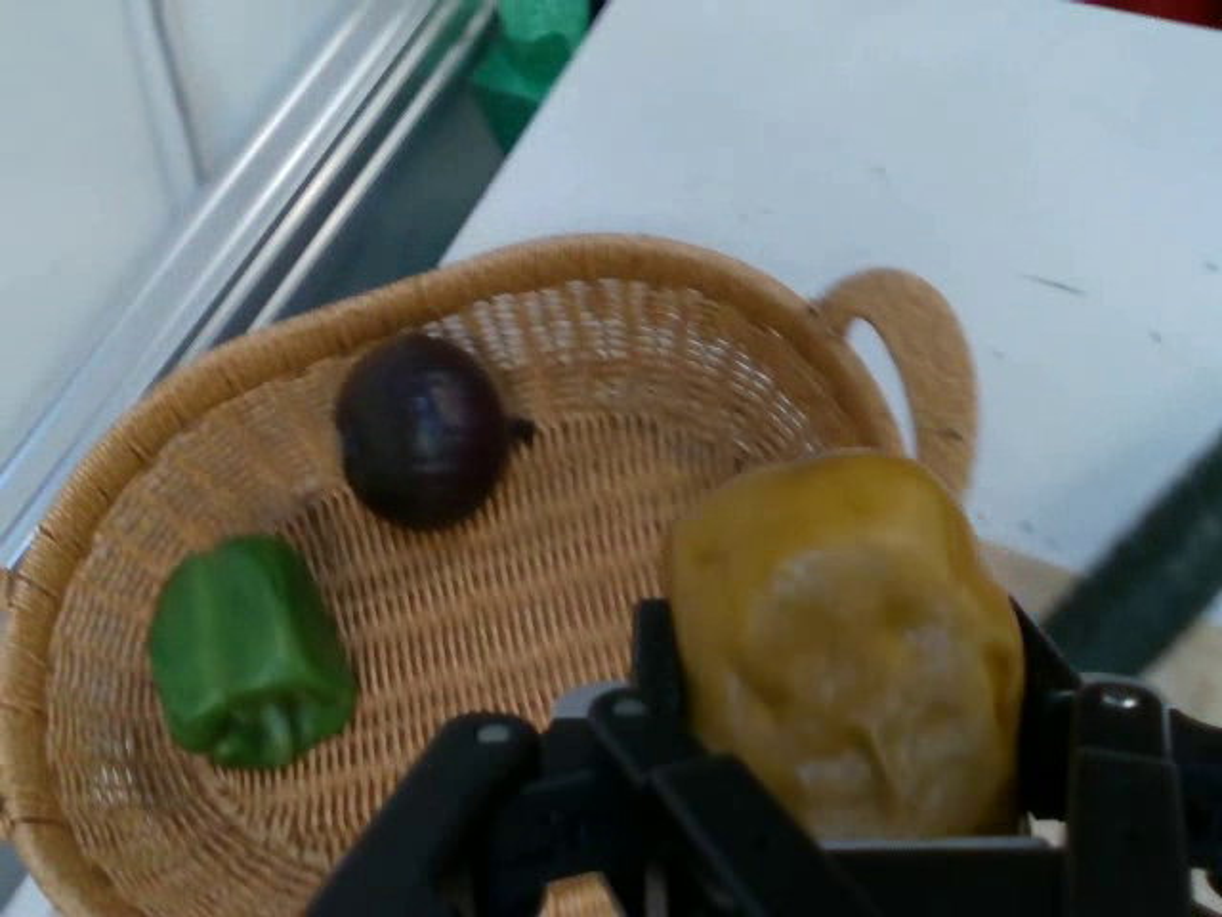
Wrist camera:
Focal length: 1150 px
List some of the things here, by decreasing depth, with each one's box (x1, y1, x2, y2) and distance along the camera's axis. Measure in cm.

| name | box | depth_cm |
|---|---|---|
| green plastic object | [472, 0, 590, 151] | 72.6 |
| wicker basket | [0, 237, 976, 917] | 50.9 |
| green bell pepper | [147, 535, 357, 768] | 43.1 |

